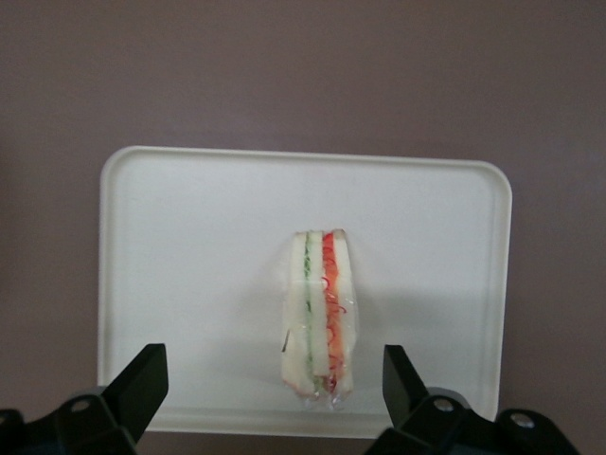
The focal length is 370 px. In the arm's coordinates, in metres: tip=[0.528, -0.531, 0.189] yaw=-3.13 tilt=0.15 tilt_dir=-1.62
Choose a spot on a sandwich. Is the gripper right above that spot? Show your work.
Sandwich: pixel (321, 313)
Going straight down, the gripper lands at: (288, 293)
Offset right in the picture ≈ 0.026 m
Offset up in the picture ≈ -0.012 m
Picture right, in the arm's axes = (cos(yaw), sin(yaw)) = (cos(-3.13), sin(-3.13)) = (-1.000, -0.012)
Picture up, in the arm's axes = (-sin(yaw), cos(yaw)) = (0.012, -1.000)
Move = offset right × picture right + offset up × picture up = 0.026 × (-1.000, -0.012) + (-0.012) × (0.012, -1.000) = (-0.026, 0.012) m
Target = tip + move = (0.528, -0.531) + (-0.026, 0.012) = (0.502, -0.519) m
Distance to move = √((-0.026)² + 0.012²) = 0.029 m
Lined up (within 0.02 m)? 0.029 ≥ 0.02, so no
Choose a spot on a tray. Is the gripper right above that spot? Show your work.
Tray: pixel (189, 237)
Going straight down, the gripper lands at: (288, 293)
Offset right in the picture ≈ -0.093 m
Offset up in the picture ≈ 0.046 m
Picture right, in the arm's axes = (cos(yaw), sin(yaw)) = (cos(-3.13), sin(-3.13)) = (-1.000, -0.012)
Picture up, in the arm's axes = (-sin(yaw), cos(yaw)) = (0.012, -1.000)
Move = offset right × picture right + offset up × picture up = -0.093 × (-1.000, -0.012) + 0.046 × (0.012, -1.000) = (0.094, -0.045) m
Target = tip + move = (0.528, -0.531) + (0.094, -0.045) = (0.622, -0.576) m
Distance to move = √(0.094² + (-0.045)²) = 0.104 m
Lined up (within 0.02 m)? 0.104 ≥ 0.02, so no
